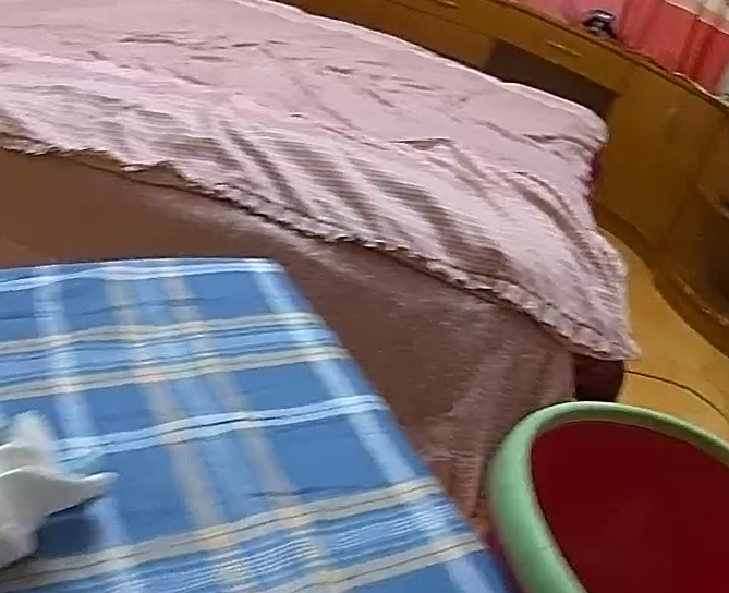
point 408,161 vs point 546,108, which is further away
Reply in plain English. In terms of distance to the camera, between point 408,161 and point 546,108 the larger belongs to point 546,108.
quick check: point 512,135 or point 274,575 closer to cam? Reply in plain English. The nearer to the camera, of point 512,135 and point 274,575, is point 274,575.
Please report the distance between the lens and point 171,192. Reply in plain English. Point 171,192 has a depth from the camera of 0.85m.
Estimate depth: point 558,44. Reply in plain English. Measured from the camera, point 558,44 is 2.82m away.
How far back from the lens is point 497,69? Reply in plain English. Measured from the camera, point 497,69 is 2.96m away.
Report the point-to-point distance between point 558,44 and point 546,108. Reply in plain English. The 3D distance between point 558,44 and point 546,108 comes to 1.18m.
